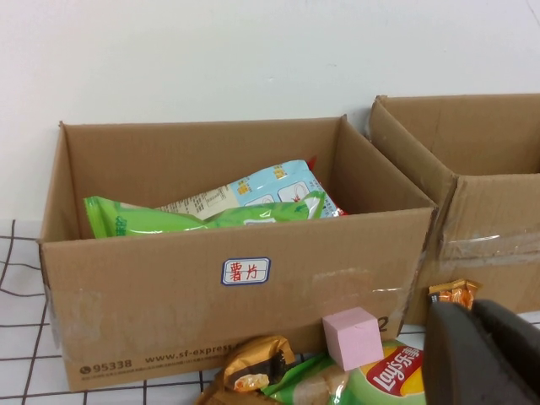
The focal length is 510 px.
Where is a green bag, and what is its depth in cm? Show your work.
Position in the image: (113, 218)
Endpoints: (89, 217), (322, 211)
Size in the image = √((322 - 89)² + (217 - 211)²) = 233 px
Physical size ≈ 20.1 cm
Distance from the camera = focal length · physical size / size in the image = 510 · 20.1 / 233 = 44.0 cm
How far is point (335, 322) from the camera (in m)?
0.44
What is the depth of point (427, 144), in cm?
62.1
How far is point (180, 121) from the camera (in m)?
0.56
